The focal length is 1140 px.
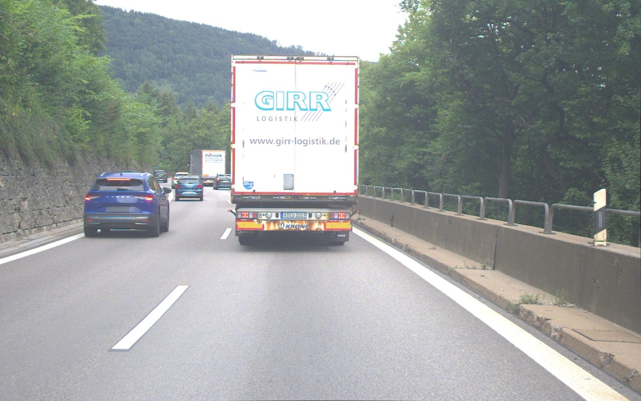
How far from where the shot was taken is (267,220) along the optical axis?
883 inches

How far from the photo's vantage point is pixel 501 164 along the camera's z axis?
173 ft

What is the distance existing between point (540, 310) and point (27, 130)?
18.8 meters

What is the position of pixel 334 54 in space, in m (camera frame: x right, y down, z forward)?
(0.32, -2.72, 22.14)

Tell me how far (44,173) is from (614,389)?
918 inches

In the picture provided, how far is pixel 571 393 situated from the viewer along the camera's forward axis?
8.38 m

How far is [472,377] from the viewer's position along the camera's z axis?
895 cm

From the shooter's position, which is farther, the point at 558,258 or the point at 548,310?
the point at 558,258

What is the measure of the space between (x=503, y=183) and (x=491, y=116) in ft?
27.2

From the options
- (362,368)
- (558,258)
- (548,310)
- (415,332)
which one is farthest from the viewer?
(558,258)

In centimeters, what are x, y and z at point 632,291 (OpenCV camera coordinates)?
(302, 91, 1101)

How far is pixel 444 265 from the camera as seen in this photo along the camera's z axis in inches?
763

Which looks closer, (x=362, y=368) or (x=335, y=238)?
(x=362, y=368)

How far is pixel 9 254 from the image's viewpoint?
2233cm

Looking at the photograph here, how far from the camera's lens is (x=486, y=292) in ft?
49.5

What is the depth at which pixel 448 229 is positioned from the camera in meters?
24.1

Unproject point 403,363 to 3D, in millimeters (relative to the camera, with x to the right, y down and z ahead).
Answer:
(711, 1391, 9587)

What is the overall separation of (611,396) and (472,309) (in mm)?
5292

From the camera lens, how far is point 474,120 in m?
48.7

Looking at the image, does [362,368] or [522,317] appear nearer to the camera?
[362,368]

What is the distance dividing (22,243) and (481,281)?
41.5 ft

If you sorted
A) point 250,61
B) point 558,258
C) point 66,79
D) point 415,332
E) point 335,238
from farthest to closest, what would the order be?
point 66,79 → point 335,238 → point 250,61 → point 558,258 → point 415,332

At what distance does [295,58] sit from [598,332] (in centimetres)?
1239
